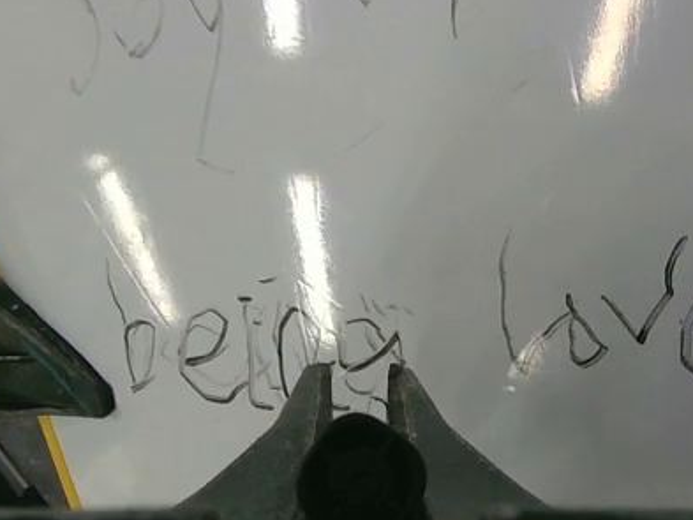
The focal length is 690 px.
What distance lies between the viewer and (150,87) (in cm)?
21.4

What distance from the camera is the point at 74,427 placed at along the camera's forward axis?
0.913 feet

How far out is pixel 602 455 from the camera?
0.168 meters

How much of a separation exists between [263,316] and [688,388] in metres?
0.122

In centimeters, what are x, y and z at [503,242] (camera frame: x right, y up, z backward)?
(3.9, 0.4, -17.1)

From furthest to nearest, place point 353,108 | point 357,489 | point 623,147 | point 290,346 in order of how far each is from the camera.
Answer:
point 290,346 > point 353,108 > point 623,147 > point 357,489

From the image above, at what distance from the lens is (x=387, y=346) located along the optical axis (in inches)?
7.66

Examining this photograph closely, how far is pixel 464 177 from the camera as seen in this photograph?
0.564 feet

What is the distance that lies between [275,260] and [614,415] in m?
0.104

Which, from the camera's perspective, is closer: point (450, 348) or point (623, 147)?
point (623, 147)

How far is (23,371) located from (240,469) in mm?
215

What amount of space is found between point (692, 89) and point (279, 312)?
0.126m

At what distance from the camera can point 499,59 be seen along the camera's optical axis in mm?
161

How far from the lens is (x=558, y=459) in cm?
17.5

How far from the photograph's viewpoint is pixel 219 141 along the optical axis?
0.206 m

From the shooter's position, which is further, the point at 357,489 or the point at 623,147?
the point at 623,147

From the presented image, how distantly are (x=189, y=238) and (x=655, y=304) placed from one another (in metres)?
0.138

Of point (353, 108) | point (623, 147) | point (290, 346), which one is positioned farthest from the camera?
point (290, 346)

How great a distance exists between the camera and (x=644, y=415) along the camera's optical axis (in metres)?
0.161

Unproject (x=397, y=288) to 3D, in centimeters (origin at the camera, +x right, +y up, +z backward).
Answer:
(1.4, -0.8, -18.8)

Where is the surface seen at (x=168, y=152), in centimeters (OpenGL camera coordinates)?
(-5.5, 3.3, -21.6)

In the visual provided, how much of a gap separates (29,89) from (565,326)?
0.191 meters

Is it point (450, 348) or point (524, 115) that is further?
point (450, 348)
